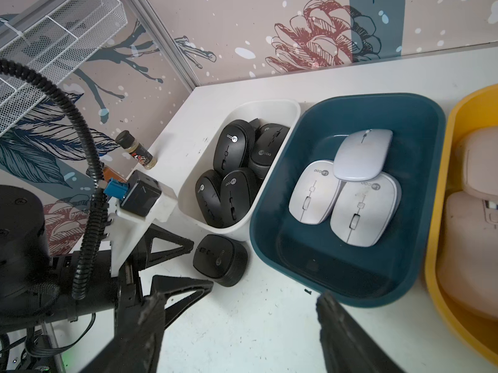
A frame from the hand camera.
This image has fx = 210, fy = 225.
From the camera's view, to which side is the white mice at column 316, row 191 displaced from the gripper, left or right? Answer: right
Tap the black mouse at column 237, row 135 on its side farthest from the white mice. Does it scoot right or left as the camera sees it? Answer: right
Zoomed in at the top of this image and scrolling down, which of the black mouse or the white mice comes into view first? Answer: the black mouse
